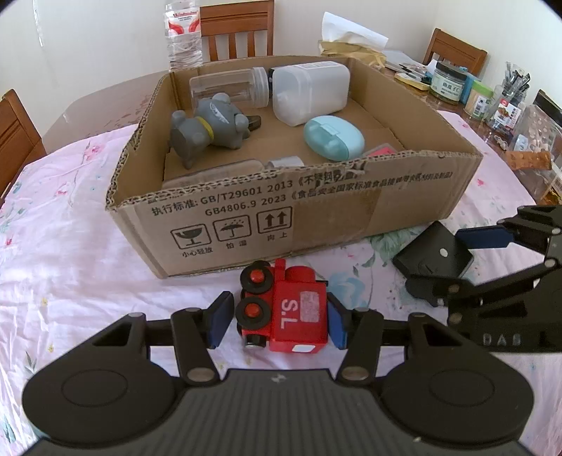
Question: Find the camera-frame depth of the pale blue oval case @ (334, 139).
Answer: ~21.1 cm

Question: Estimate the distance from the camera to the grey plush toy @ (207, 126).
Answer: ~19.8 cm

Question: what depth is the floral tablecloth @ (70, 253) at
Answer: ~17.6 cm

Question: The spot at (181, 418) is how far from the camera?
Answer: ~4.2 cm

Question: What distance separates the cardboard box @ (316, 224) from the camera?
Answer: ~16.0 cm

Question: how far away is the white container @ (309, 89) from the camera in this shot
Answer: ~23.5 cm

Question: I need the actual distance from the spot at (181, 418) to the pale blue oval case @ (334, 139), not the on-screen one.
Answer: ~21.9 cm

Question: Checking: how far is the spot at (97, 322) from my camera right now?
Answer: ~14.6 cm

